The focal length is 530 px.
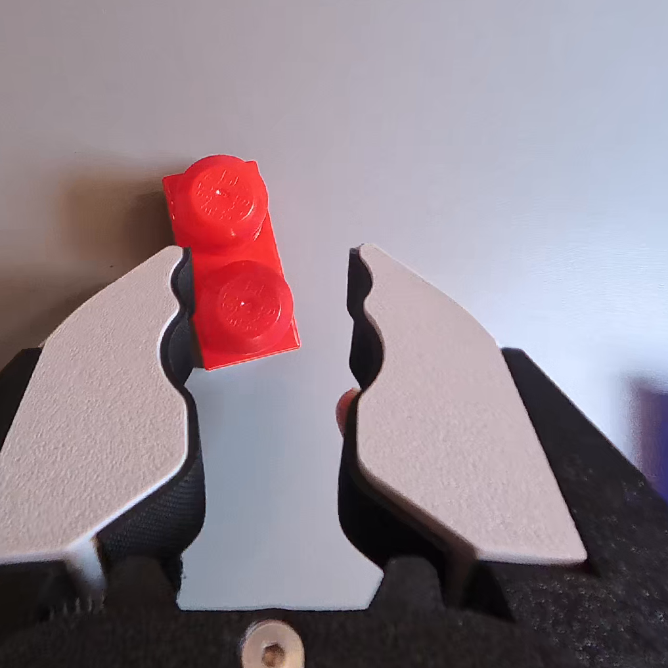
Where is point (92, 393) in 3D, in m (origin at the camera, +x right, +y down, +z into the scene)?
(-0.039, 0.009, 0.081)

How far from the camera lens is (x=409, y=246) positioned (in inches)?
7.92

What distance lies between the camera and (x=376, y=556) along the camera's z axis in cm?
8.0

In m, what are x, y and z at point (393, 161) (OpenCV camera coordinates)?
(0.021, -0.067, 0.200)

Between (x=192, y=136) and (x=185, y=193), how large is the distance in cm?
5.1

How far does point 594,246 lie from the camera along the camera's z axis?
0.22 m

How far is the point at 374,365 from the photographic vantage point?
0.320 feet

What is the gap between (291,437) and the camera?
0.615ft

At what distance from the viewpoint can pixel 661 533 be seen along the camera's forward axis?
0.07 meters

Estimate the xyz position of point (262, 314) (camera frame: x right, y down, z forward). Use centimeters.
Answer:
(-2.1, -0.6, 14.7)

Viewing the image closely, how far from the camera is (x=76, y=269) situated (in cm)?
16.9

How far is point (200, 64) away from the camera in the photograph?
0.596ft

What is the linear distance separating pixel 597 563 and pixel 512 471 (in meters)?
0.01

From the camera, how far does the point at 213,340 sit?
0.494ft
